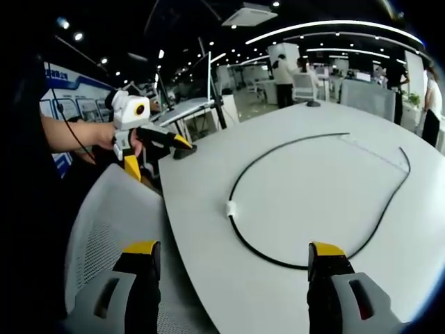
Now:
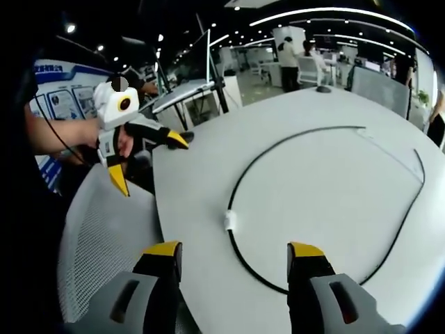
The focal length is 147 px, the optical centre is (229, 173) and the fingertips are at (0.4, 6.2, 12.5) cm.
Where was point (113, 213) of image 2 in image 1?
[124, 212]
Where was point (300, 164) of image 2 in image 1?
[290, 165]
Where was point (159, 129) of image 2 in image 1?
[167, 133]
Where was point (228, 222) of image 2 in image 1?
[229, 209]
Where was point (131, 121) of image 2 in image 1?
[142, 126]
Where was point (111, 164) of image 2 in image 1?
[127, 154]
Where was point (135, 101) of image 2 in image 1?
[147, 109]
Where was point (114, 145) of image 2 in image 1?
[129, 142]
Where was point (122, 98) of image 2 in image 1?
[138, 104]
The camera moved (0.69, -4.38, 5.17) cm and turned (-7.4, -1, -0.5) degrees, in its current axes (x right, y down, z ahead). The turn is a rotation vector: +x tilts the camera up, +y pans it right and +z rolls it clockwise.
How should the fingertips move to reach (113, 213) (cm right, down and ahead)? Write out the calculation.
Same point in image 1: (124, 212)
Lens distortion: too large to triangulate
Depth ≈ 21.3 cm
Right of the camera ≈ -22.5 cm
Down from the camera ≈ 8.0 cm
Offset = (right, down, depth) − fingertips = (-22.5, 8.0, 21.3) − (0.4, 6.2, 12.5) = (-22.9, 1.8, 8.8) cm
Between the fingers? no
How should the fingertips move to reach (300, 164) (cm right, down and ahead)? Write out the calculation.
Same point in image 1: (290, 165)
Lens distortion: small
Without the rotation = (290, 165) rotated by (7.4, 1, 0.5) degrees = (294, 146)
Shift in y = 146 − 164 = -18 px
Pixels from centre = 146 − 173 = -27 px
Depth = (focal length × move down − pixels from centre × move ahead) ÷ shift = (147 × (-4.38) − (-27) × 5.17) ÷ (-18) = (-643.86 − (-139.59)) ÷ (-18) = -504.27 ÷ (-18) = 28.0 cm
Right of the camera ≈ 14.8 cm
Down from the camera ≈ -1.8 cm
Offset = (right, down, depth) − fingertips = (14.8, -1.8, 28.0) − (0.4, 6.2, 12.5) = (14.4, -8.0, 15.5) cm
Between the fingers? no
